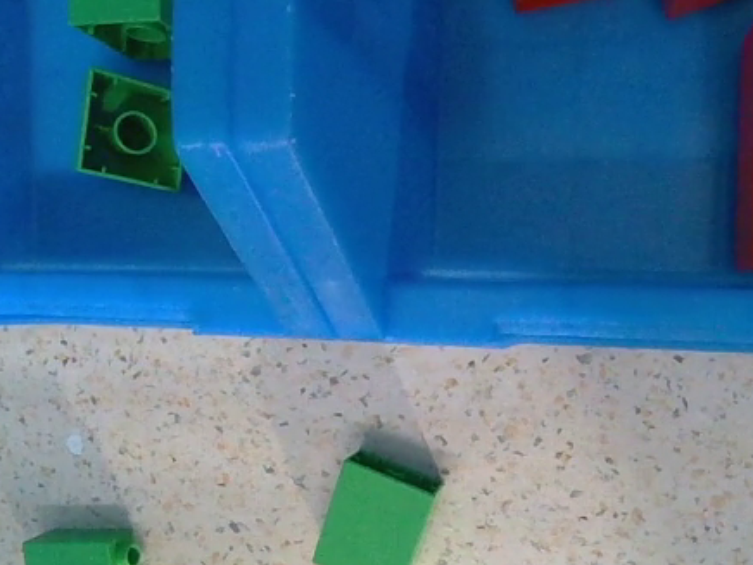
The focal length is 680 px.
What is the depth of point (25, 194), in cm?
24.5
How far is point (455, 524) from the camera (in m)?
0.227
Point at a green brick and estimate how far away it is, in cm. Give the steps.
Location: (128, 146)
Edges: (125, 179), (144, 83)
Size in pixels = √((144 - 125)² + (179 - 83)²) = 98 px
Actual size ≈ 3.1 cm
Distance from the camera = focal length × actual size / size in pixels = 680 × 3.1 / 98 = 21.5 cm
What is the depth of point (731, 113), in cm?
19.1
